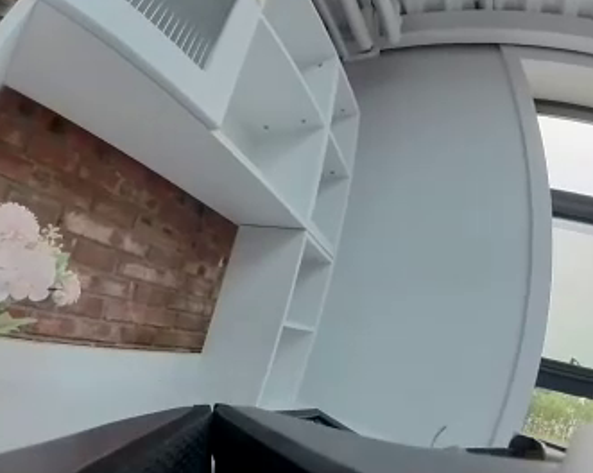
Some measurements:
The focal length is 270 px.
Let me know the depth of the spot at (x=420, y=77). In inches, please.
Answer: It's roughly 60.4 in from the lens.
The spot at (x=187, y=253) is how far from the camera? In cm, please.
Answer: Estimated at 76.7 cm.
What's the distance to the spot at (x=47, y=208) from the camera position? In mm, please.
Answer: The camera is 396 mm from the spot at (x=47, y=208).
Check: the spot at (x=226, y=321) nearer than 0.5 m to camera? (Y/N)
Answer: N.
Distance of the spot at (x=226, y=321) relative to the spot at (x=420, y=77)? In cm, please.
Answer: I get 169.7 cm.
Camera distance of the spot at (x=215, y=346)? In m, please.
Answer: Close to 0.727 m.
